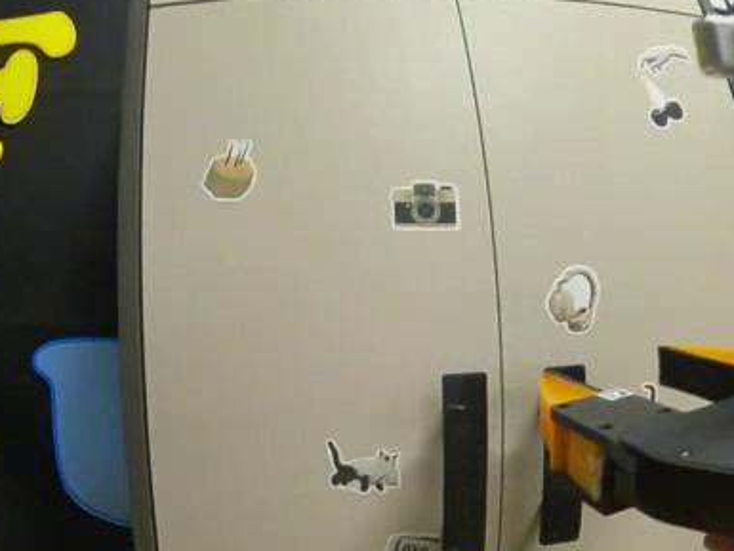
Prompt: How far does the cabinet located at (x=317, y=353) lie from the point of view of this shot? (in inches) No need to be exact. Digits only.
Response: 17

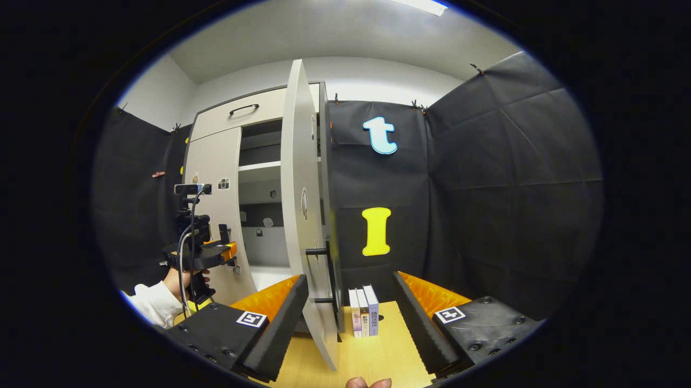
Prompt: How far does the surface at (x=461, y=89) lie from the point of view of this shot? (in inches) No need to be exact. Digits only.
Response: 24

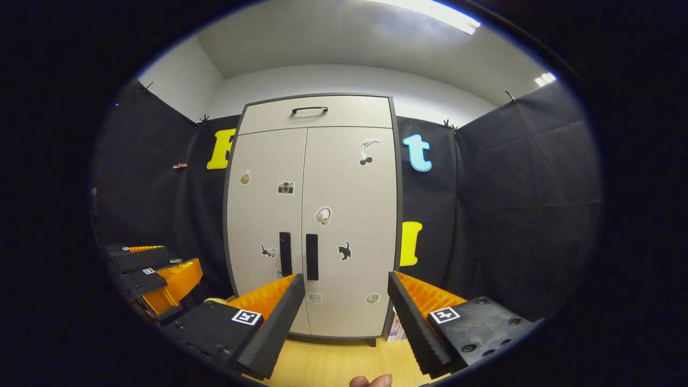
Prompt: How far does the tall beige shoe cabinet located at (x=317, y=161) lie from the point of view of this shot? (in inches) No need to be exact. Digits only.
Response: 18

